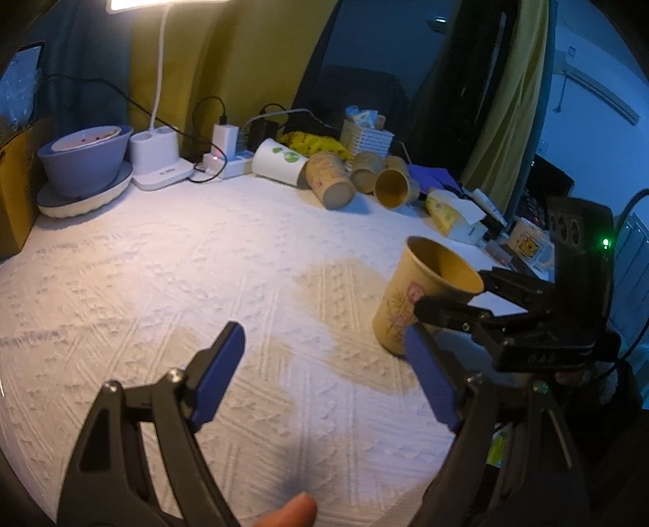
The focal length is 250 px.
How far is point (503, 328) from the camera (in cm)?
11.4
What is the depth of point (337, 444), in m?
0.127
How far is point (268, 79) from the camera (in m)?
0.370
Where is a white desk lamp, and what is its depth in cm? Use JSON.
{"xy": [158, 165], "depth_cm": 31.6}
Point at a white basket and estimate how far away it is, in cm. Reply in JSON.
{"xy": [359, 140], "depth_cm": 49.8}
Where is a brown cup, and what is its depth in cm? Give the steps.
Pixel: (327, 180)
Endpoints: (312, 189), (346, 172)
Size in the image = sqrt((346 - 312)^2 + (189 - 172)^2) = 38 px
True size: about 5.8 cm
Distance from the camera = focal length * true size / size in the image = 250 * 5.8 / 38 = 38.2 cm
